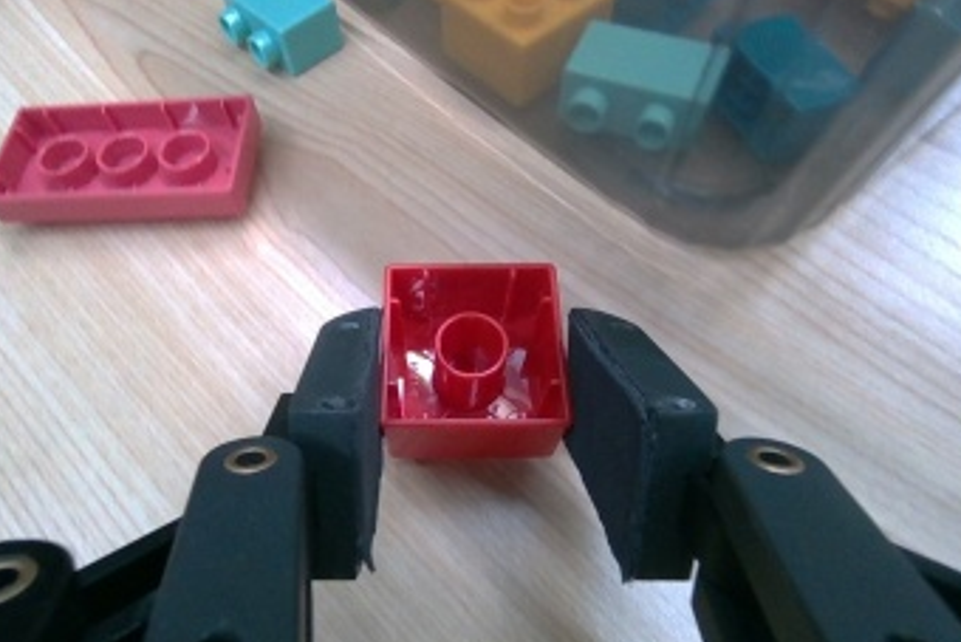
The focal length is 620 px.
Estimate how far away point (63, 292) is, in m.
0.15
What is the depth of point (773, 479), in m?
0.06
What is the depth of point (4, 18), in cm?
20.5
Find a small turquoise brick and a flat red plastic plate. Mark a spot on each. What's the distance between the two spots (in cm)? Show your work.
Small turquoise brick: pixel (284, 26), depth ≈ 16.8 cm
Flat red plastic plate: pixel (122, 159), depth ≈ 15.8 cm
Offset across the image ≈ 5.5 cm
Depth offset = 16.8 - 15.8 = 1.0 cm
Straight-line distance = sqrt(offset across the image^2 + depth offset^2) = sqrt(5.5^2 + 1.0^2) = 5.6 cm
